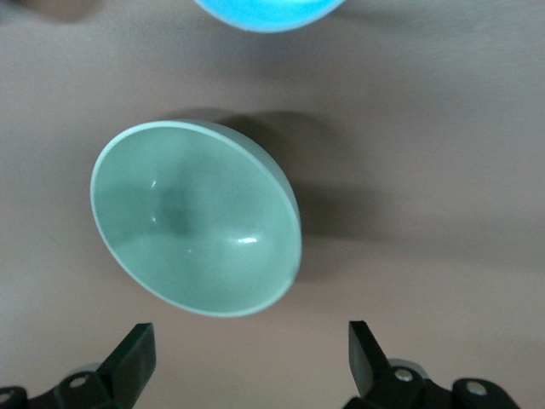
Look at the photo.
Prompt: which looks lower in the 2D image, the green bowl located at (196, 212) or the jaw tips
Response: the jaw tips

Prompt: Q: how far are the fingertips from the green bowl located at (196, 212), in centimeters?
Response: 11.7

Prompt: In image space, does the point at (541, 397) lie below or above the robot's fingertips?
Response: below

